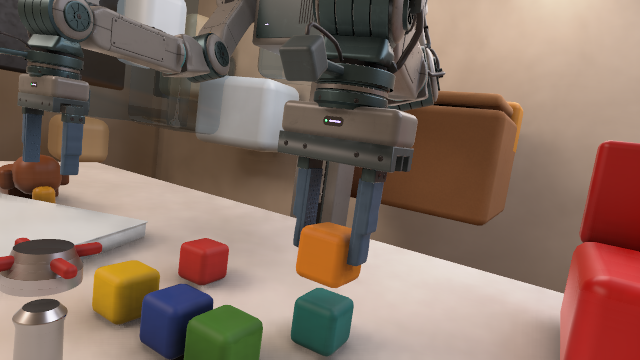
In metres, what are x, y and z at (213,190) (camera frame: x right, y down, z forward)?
(-0.739, 0.073, 2.667)

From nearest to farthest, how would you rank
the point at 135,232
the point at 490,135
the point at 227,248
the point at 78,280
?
1. the point at 78,280
2. the point at 227,248
3. the point at 135,232
4. the point at 490,135

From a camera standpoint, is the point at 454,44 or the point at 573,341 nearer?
the point at 573,341

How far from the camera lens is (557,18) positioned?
1572 mm

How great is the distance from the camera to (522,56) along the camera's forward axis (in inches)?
64.65

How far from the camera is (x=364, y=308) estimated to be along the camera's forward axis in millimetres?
481

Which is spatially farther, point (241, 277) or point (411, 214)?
point (411, 214)

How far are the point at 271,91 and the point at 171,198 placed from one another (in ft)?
3.632

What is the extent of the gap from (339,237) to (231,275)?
0.850ft

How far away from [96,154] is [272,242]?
71.52 inches

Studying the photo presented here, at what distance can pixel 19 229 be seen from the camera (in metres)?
0.514

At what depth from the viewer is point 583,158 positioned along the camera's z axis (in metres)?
1.537

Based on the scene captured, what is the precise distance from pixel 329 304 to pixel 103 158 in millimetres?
2167

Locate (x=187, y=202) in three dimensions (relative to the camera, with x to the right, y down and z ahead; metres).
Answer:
(-0.326, 0.055, 0.945)

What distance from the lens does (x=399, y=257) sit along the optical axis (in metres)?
0.723

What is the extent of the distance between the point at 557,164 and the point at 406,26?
1.569m

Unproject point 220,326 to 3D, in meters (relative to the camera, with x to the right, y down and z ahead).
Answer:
(-0.078, 0.115, 0.301)

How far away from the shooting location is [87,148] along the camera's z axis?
81.37 inches

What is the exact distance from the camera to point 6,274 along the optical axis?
0.748ft

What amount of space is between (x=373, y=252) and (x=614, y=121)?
132.7 centimetres

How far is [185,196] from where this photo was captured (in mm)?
1013

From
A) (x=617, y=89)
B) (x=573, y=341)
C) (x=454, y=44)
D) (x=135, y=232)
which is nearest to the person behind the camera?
(x=573, y=341)

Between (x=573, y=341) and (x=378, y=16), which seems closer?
(x=378, y=16)
